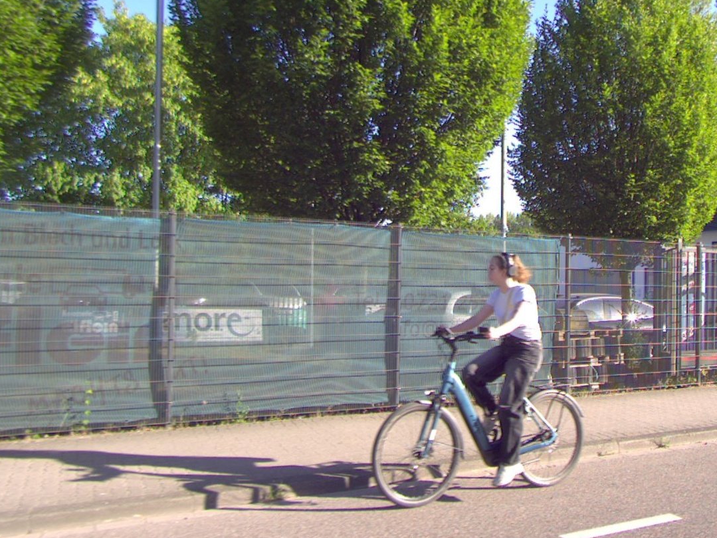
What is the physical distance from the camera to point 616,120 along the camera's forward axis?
9.72m

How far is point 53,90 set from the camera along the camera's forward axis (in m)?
7.52

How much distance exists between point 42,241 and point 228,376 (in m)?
2.13

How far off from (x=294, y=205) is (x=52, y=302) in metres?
2.97

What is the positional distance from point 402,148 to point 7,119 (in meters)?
4.31

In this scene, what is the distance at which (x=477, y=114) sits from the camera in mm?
7488

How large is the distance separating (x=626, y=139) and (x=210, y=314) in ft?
24.6

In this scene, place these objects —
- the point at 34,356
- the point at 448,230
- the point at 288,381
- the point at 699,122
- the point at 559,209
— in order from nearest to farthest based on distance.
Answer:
the point at 34,356 → the point at 288,381 → the point at 448,230 → the point at 699,122 → the point at 559,209

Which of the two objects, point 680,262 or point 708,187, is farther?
point 680,262

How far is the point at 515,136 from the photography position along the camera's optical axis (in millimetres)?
11224

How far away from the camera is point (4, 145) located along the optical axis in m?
7.29

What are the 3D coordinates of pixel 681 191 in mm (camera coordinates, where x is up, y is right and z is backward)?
(1095, 4762, -9280)

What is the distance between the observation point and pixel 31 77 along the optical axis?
6.92 metres

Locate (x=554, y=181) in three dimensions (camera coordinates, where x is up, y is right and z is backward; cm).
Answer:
(157, 367, -1197)

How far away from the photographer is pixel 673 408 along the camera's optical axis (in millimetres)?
7637

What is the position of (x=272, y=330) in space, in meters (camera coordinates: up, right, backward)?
(-0.64, -0.92, -7.16)

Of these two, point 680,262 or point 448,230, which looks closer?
point 448,230

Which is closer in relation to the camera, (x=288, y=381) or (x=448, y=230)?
(x=288, y=381)

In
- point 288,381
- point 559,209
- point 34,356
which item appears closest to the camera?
point 34,356

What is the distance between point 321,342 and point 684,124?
607cm

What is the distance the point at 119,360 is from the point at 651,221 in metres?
7.38

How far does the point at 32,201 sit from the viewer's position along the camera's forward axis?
625cm

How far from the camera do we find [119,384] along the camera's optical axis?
6.60 m
